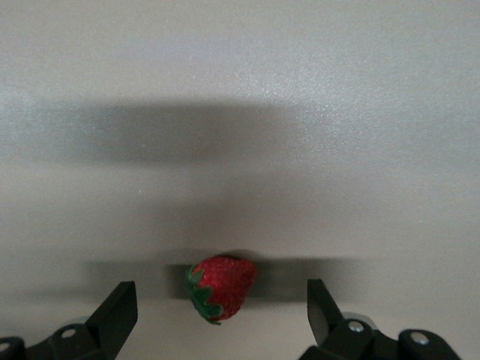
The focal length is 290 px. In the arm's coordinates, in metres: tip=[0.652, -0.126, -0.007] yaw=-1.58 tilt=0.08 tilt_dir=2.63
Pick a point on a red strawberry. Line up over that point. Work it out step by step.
Red strawberry: at (219, 283)
Where the gripper would land: (222, 286)
Gap right in the image ≈ 0.001 m
Gap up in the image ≈ 0.014 m
Image right, in the arm's axes = (cos(yaw), sin(yaw)) = (cos(-1.58), sin(-1.58)) = (-0.009, -1.000)
Image up, in the arm's axes = (-sin(yaw), cos(yaw)) = (1.000, -0.009)
Move = gap right · image right + gap up · image up = 0.001 · (-0.009, -1.000) + 0.014 · (1.000, -0.009) = (0.014, -0.001) m
New position = tip + move = (0.652, -0.126) + (0.014, -0.001) = (0.666, -0.127) m
Length of the move = √(0.014² + (-0.001)²) = 0.014 m
Lined up before the move (within 0.02 m)? 0.014 < 0.02, so yes
